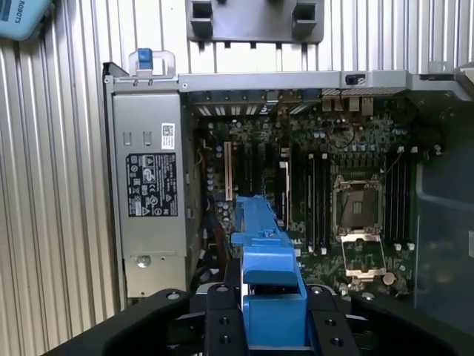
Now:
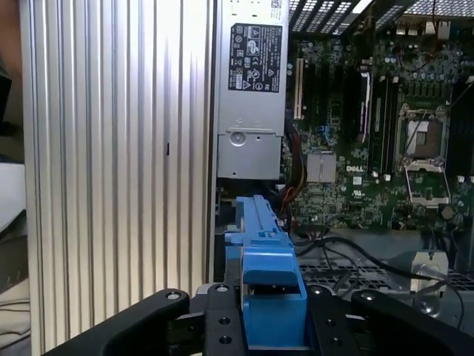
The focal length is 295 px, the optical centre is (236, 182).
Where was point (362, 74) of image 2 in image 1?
[281, 164]
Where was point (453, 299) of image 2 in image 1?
out of view
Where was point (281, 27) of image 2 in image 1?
[174, 154]
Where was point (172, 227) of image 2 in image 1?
hidden
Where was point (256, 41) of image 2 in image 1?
[151, 169]
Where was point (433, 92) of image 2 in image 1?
[366, 162]
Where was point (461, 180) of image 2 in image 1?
[398, 248]
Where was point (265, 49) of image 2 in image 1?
[161, 176]
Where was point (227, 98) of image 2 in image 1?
[128, 225]
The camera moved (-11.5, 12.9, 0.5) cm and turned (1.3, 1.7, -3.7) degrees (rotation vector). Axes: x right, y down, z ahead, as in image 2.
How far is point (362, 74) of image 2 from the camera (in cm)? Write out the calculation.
Match in image 1: (281, 164)
Lens distortion: small
Without the rotation = (281, 164) rotated by (-1.3, -1.7, 3.7) degrees = (273, 173)
Disparity in y = 173 − 74 = 99 px
Pixels from centre = 173 − 182 = -9 px
Depth = (focal length × move down − pixels from centre × move ahead) / disparity = (295 × 12.9 − (-9) × 0.5) / 99 = (3805.5 − (-4.5)) / 99 = 3810 / 99 = 38.5 cm
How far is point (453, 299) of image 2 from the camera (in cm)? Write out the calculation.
Match in image 1: out of view, so can't triangulate
Depth ≈ 38.4 cm
